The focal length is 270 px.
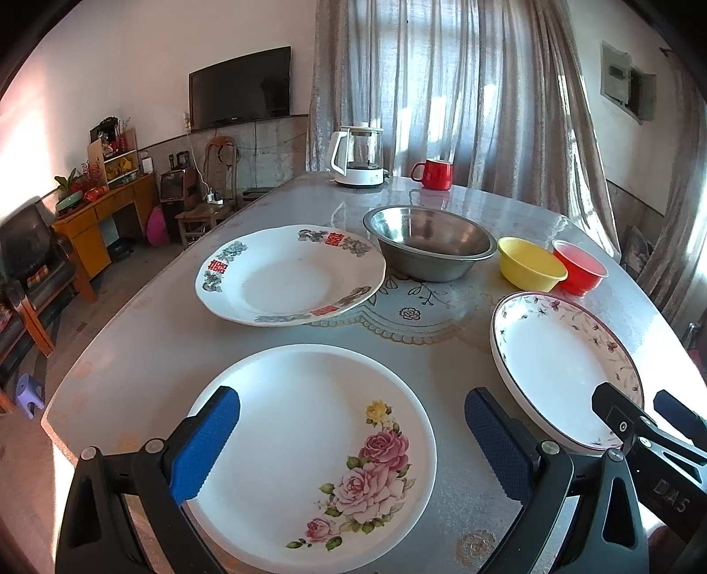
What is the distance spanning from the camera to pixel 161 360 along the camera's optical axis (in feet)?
0.675

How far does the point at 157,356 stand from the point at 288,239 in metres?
0.210

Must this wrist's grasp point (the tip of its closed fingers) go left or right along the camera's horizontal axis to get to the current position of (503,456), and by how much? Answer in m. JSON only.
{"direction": "right", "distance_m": 0.051}

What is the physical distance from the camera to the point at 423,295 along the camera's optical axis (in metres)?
0.293

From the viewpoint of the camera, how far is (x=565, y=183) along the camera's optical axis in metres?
1.193

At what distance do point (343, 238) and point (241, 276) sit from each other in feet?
0.426

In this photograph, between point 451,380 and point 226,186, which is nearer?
point 451,380

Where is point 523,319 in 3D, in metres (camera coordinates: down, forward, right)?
(0.012, 0.255, 0.190)

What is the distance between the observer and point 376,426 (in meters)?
0.161

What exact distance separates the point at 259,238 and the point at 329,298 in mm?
131

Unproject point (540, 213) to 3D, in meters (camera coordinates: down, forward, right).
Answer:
(-0.295, 0.658, 0.591)

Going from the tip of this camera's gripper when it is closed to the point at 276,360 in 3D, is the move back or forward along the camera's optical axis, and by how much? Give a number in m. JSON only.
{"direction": "forward", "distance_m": 0.050}

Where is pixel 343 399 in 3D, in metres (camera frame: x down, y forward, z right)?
(0.062, 0.177, -0.005)

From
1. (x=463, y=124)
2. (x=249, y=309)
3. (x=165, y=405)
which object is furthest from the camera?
(x=463, y=124)

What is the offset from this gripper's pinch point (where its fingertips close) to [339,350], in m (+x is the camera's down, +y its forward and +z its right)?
(-0.005, 0.054, -0.008)

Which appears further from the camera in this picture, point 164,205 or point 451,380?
point 164,205

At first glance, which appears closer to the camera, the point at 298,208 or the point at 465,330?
the point at 465,330

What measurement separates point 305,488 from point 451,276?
0.848ft

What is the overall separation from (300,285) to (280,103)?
2.019 metres

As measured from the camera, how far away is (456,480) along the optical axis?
0.139 meters

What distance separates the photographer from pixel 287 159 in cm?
185.2

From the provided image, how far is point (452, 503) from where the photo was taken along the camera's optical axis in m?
0.127

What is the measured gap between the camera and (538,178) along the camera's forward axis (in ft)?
4.253

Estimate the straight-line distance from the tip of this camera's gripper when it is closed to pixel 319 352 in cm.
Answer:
5.7

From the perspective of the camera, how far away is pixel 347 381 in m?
0.181

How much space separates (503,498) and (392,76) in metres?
2.014

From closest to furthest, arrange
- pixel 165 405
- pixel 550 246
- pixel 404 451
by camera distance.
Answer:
pixel 404 451, pixel 165 405, pixel 550 246
